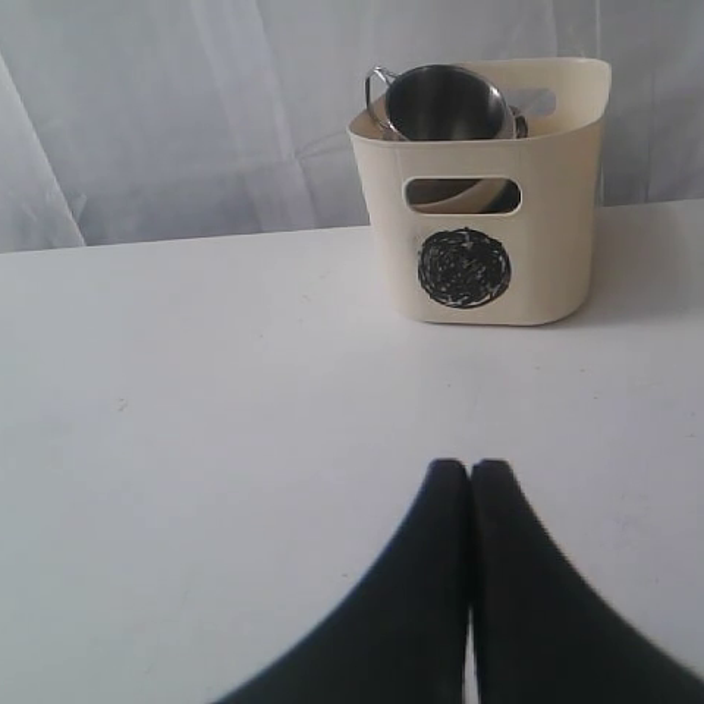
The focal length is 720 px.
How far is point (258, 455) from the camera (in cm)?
42.6
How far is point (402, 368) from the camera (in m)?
0.49
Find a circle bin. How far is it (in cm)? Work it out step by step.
Location: (515, 267)
Opposite edges: (364, 192), (594, 192)
Apparent size = 594 - 364 = 230 px
Real size ≈ 15.6 cm
Distance from the camera = focal length × real size / apparent size = 720 × 15.6 / 230 = 48.8 cm
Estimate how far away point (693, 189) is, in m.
0.78
